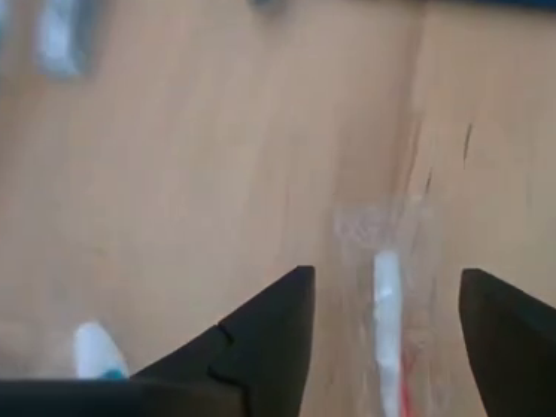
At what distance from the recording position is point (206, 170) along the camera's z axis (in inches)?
6.33

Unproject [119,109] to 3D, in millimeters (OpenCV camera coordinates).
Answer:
(-52, -33, 170)

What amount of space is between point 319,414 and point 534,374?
0.276 feet

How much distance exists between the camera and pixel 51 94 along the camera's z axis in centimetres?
17.5

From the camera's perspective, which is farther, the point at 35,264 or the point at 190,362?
the point at 35,264

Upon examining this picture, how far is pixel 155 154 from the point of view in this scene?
0.165 meters

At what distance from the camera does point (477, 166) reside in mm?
148

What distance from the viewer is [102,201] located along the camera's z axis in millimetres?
164

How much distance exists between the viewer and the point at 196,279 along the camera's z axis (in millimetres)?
154

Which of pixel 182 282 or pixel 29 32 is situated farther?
pixel 29 32

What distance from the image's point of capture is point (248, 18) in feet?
0.561

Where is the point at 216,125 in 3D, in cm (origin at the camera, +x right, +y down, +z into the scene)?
(-1.9, -2.7, 16.4)

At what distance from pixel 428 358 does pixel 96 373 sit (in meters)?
0.098

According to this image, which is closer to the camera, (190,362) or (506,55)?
(190,362)

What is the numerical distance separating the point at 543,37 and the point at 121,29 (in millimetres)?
147

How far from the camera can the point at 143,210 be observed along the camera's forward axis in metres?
0.161

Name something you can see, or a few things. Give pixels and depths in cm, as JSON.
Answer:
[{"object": "wrapped red-and-white toothbrush", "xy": [389, 325], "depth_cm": 14.2}]
